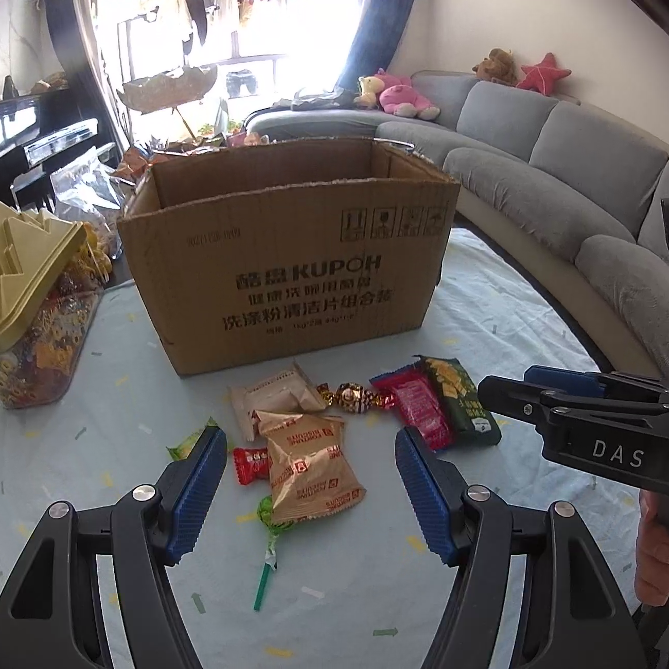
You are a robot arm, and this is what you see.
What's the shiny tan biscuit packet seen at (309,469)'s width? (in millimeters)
45 millimetres
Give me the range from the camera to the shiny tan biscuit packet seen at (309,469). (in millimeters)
164 millimetres
